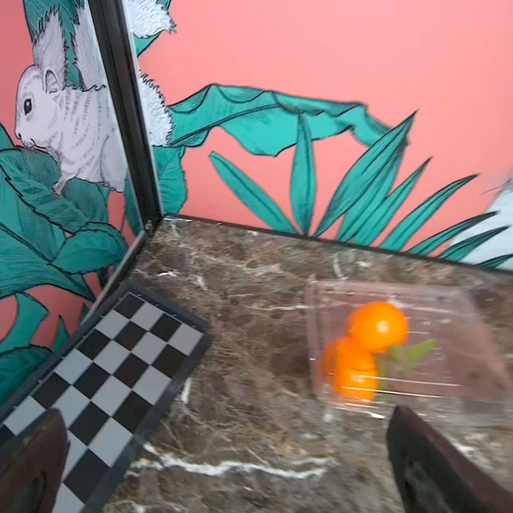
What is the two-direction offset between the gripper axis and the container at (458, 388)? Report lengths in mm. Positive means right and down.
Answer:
(+239, +189)
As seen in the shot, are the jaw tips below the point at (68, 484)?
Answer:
nope
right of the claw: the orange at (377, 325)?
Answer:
yep
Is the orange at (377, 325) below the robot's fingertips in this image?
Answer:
nope
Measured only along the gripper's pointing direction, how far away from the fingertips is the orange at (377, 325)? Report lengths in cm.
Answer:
19
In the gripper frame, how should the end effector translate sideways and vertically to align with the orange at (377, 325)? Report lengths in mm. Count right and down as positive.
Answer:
(+150, +128)
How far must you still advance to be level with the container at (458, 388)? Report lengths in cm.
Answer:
17
